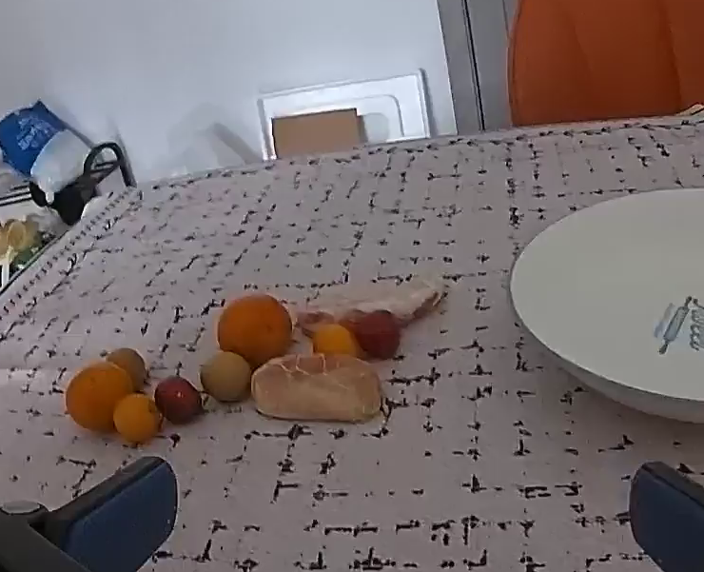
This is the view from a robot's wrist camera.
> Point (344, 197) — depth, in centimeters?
57.8 cm.
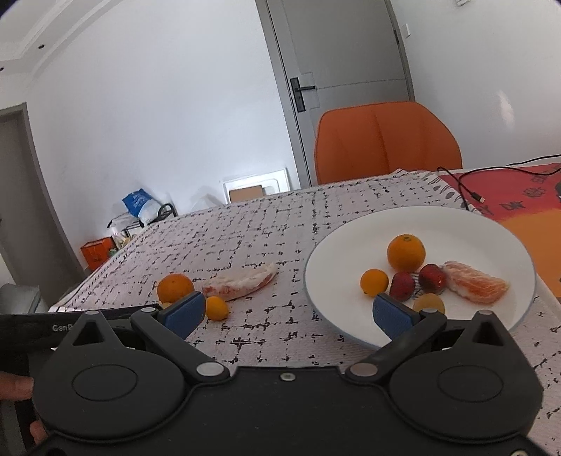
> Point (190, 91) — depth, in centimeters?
152.7 cm.
